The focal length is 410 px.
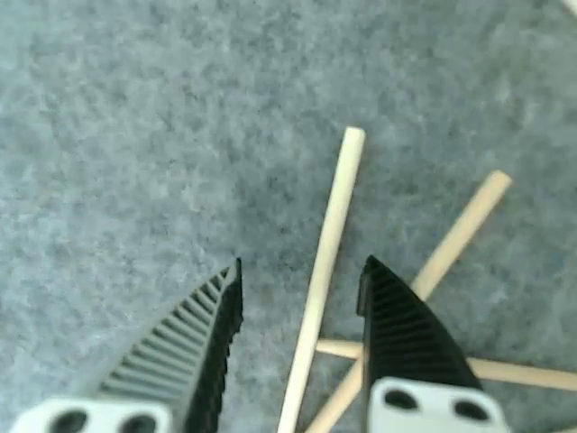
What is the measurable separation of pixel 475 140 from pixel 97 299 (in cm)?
14.1

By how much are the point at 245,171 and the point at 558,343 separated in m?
0.125

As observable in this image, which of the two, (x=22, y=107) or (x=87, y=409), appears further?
(x=22, y=107)

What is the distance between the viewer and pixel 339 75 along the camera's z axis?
12.4cm

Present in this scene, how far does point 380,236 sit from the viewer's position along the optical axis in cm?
13.7

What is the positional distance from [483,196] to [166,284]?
0.111 metres

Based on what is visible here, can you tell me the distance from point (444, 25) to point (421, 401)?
4.03 inches

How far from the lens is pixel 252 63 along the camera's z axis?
4.92 inches

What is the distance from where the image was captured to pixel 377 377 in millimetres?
84

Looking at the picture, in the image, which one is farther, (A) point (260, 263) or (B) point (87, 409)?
(A) point (260, 263)

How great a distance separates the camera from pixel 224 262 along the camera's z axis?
14.3cm

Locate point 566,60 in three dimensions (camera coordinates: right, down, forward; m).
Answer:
(0.081, -0.046, 0.118)

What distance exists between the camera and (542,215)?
131 millimetres

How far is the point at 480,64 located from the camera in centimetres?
12.1

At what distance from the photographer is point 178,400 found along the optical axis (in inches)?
3.11

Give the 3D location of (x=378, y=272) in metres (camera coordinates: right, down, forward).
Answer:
(0.027, 0.016, 0.119)

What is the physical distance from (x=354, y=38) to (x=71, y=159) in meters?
0.099

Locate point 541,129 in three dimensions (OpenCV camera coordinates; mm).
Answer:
(77, -27, 124)

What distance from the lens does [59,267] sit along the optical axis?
146 mm

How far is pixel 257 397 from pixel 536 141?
132mm
